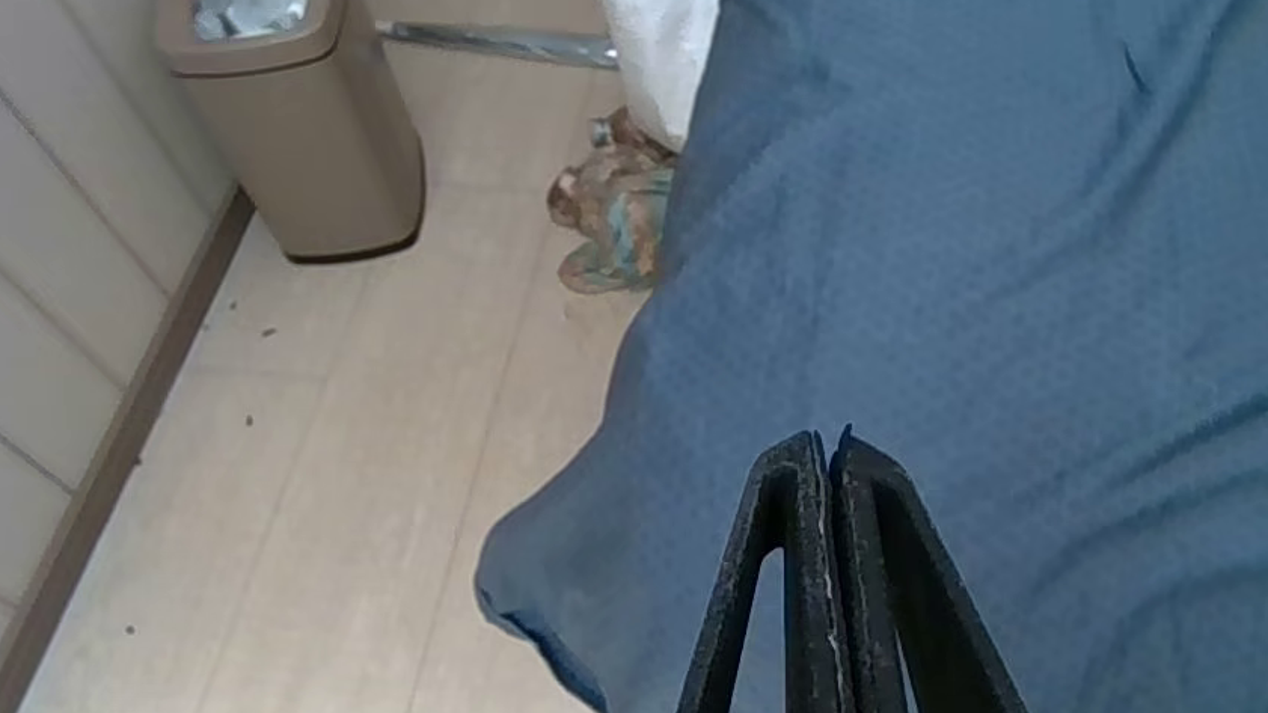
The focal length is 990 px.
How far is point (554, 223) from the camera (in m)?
1.374
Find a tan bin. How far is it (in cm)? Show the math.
Location: (297, 100)
Edge pixels: (214, 135), (387, 68)
Size in pixels = sqrt((387 - 214)**2 + (135 - 68)**2) = 186 px
Actual size ~ 21.8 cm
Distance = focal length * actual size / size in pixels = 990 * 21.8 / 186 = 116.0 cm
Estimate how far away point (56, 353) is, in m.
1.139
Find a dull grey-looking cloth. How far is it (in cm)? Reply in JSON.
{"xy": [1196, 228], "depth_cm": 40.8}
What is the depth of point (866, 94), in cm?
45.1
